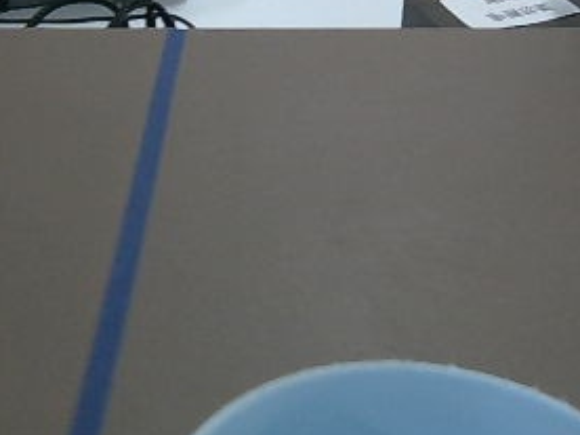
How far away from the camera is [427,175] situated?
1.277 feet

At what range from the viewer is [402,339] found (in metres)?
0.32

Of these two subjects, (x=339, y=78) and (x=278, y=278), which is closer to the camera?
(x=278, y=278)

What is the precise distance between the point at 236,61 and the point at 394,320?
187 millimetres

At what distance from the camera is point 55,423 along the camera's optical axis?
288 millimetres

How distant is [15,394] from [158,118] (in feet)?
0.52

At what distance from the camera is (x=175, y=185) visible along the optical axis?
0.38m

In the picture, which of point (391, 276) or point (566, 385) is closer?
point (566, 385)

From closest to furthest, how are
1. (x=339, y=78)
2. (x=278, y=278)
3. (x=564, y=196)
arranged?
(x=278, y=278) → (x=564, y=196) → (x=339, y=78)

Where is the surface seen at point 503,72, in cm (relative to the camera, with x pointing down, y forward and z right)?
(-6.9, 45.6, 10.2)

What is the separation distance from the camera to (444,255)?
0.35m

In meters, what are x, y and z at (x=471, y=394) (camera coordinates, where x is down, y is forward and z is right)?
(0.031, 0.175, 0.032)

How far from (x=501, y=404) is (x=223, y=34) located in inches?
13.45

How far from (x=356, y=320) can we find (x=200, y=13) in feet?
1.47

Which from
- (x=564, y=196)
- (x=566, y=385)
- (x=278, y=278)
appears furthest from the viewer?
(x=564, y=196)

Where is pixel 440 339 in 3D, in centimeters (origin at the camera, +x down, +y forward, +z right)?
(3.9, 31.6, 4.9)

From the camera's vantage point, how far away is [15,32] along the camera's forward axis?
484 millimetres

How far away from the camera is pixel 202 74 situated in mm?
453

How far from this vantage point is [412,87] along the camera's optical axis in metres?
0.44

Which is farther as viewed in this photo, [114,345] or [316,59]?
[316,59]

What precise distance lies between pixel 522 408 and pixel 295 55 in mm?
317

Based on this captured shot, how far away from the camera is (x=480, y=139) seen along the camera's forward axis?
16.10 inches

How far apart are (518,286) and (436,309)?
3.2cm
